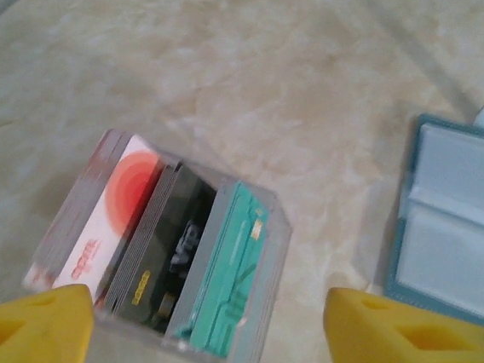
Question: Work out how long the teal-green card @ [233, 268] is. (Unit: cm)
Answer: Around 9.0 cm

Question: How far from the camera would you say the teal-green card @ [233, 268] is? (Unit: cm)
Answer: Around 18.6 cm

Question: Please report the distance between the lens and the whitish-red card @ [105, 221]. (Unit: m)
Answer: Around 0.170 m

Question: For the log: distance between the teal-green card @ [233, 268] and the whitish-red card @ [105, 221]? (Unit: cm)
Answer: Around 7.4 cm

